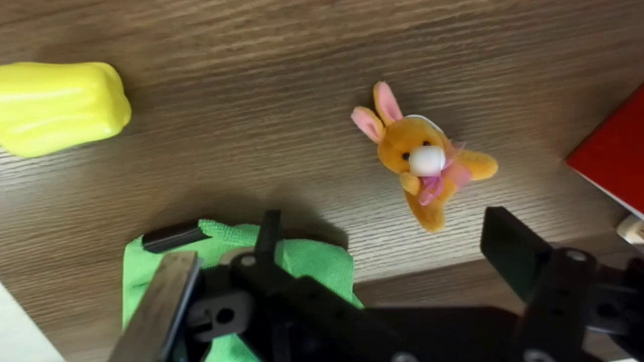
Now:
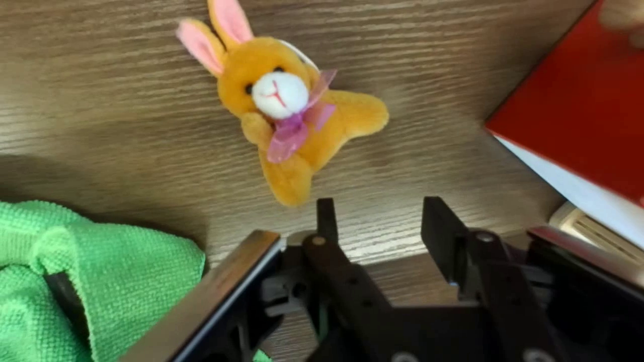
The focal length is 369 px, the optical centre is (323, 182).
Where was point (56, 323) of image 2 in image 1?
hidden
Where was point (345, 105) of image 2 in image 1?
[468, 162]
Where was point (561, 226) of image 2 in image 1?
[627, 233]
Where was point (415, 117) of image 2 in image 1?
[510, 157]
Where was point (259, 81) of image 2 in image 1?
[413, 152]
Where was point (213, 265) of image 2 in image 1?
[354, 264]
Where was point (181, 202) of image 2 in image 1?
[337, 222]
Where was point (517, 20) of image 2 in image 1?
[594, 86]
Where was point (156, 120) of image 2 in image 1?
[327, 169]
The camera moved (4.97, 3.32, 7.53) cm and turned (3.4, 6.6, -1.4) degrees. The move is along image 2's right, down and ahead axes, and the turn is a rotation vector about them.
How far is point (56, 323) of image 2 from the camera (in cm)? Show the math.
Same point in image 1: hidden, so can't triangulate
Depth by eye ~ 16.5 cm
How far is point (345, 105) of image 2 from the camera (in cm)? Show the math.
Same point in image 1: (468, 162)
Lens distortion: small
Corrected for the turn = (468, 162) rotated by (-3.4, -6.6, 1.4) degrees = (421, 187)
Parallax in y = 187 - 105 = 82 px
Pixels from centre = 187 - 182 = 5 px
Depth = (focal length * move down - pixels from centre * move ahead) / parallax = (369 * 3.32 - 5 * 7.53) / 82 = (1225.08 - 37.65) / 82 = 1187.43 / 82 = 14.5 cm
